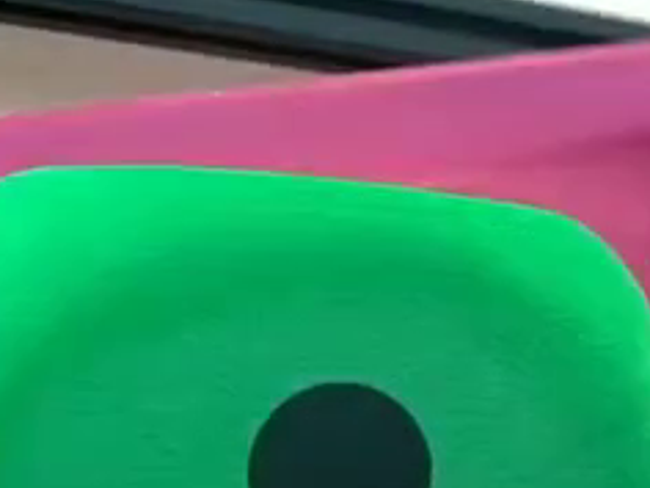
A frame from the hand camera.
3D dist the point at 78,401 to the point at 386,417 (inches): 1
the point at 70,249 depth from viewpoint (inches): 3
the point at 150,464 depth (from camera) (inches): 3
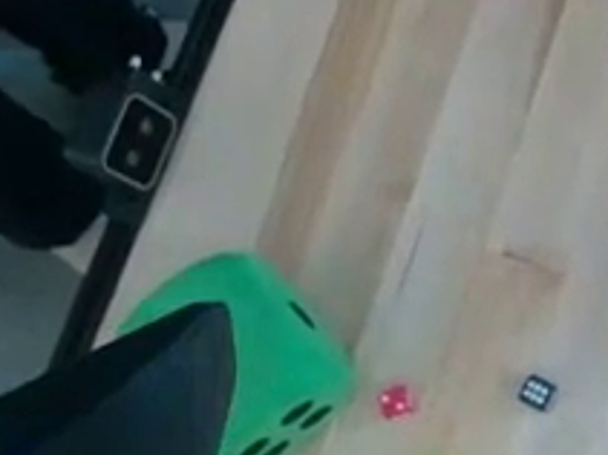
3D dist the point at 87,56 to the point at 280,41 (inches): 32
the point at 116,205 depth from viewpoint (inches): 21
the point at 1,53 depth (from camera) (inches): 59
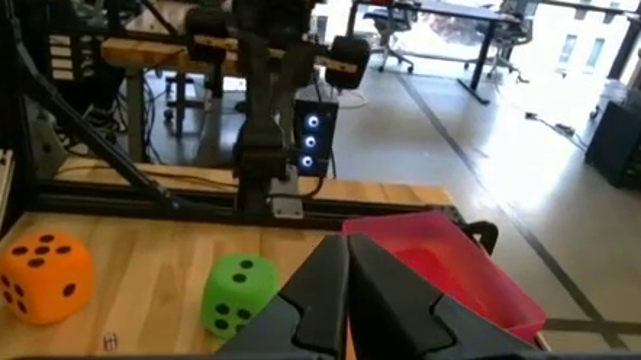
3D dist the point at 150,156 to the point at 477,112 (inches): 125
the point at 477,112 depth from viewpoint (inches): 167
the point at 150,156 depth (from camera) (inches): 75
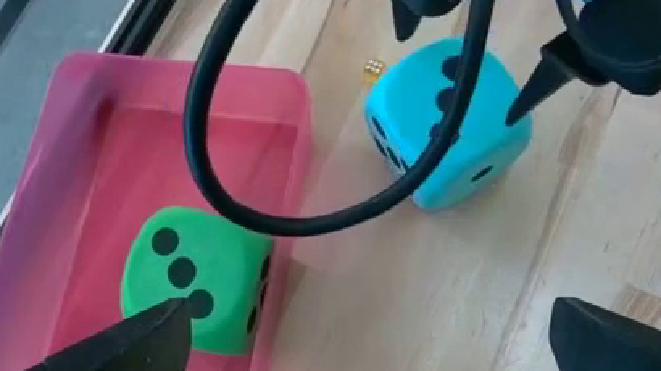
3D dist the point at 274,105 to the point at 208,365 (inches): 8
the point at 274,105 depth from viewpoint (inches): 16
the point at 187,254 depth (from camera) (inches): 12
